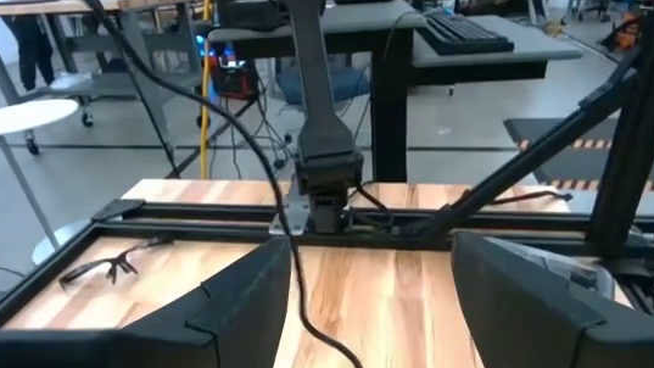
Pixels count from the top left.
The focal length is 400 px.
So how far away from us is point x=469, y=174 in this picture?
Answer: ~2.194 metres
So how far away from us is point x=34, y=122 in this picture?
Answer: ~1.572 metres
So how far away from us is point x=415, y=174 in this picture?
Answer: ~2.241 metres
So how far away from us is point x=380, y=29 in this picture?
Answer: ~0.819 metres
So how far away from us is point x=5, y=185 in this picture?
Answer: ~2.651 metres
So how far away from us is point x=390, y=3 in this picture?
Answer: ~1.111 metres
